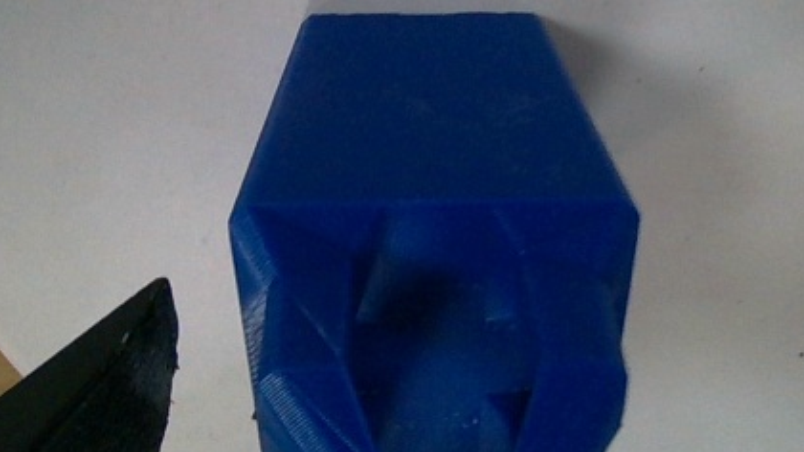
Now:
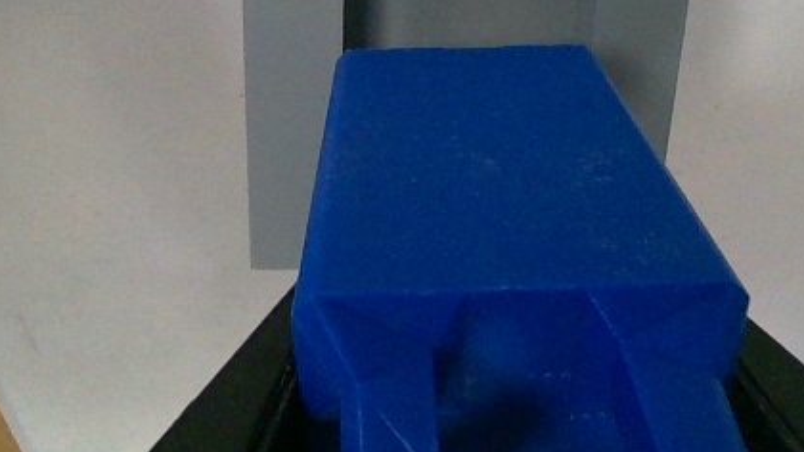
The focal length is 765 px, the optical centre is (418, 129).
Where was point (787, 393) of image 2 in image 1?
on the gripper
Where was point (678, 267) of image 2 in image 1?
on the gripper
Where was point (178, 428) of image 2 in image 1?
on the gripper
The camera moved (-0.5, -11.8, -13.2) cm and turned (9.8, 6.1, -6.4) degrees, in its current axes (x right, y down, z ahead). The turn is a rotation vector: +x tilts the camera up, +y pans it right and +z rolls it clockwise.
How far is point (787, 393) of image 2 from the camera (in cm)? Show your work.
In image 1: it moves with the camera, so can't triangulate
Depth ≈ 7.5 cm
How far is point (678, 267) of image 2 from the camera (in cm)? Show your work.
In image 1: it moves with the camera, so can't triangulate
Depth ≈ 7.4 cm
